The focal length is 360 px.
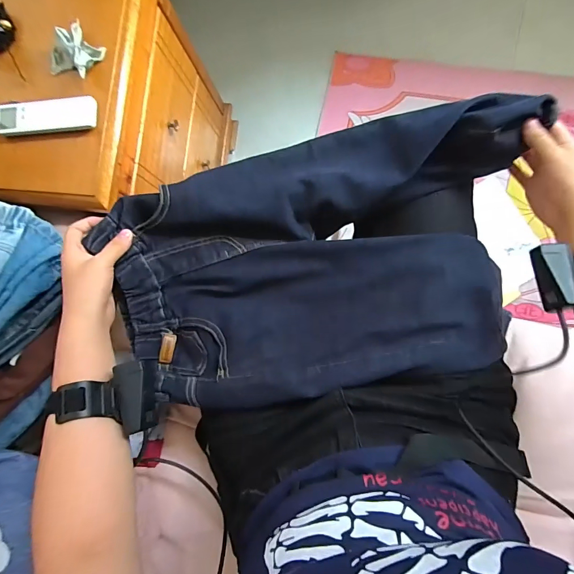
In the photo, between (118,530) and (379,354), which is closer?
(118,530)

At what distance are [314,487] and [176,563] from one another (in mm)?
394

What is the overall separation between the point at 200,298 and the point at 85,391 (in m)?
0.158

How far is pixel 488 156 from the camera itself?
439 millimetres

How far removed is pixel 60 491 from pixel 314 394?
0.854 feet

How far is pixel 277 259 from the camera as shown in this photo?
18.13 inches

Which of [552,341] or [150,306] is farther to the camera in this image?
[552,341]

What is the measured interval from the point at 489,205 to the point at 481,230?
0.070 meters

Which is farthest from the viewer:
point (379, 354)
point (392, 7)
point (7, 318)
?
point (392, 7)

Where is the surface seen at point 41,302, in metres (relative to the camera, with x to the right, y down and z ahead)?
(-0.346, 0.022, 0.513)

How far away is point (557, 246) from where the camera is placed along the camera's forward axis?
36.7 centimetres

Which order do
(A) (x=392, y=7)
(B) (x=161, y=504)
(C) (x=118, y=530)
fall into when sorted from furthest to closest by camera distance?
(A) (x=392, y=7) → (B) (x=161, y=504) → (C) (x=118, y=530)

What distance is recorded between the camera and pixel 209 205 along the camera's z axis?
17.42 inches

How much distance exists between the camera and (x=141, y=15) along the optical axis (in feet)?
2.058

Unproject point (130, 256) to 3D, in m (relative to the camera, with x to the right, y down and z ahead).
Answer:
(-0.189, -0.036, 0.443)

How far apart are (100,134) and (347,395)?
0.542m

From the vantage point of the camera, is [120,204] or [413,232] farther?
[413,232]

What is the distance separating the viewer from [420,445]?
0.354m

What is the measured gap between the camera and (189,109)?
86.2 cm

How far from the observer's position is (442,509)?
0.275m

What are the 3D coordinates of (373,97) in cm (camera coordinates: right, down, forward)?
(25.9, -56.7, 110.4)

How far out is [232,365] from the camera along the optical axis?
0.442m

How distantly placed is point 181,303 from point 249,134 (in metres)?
0.871
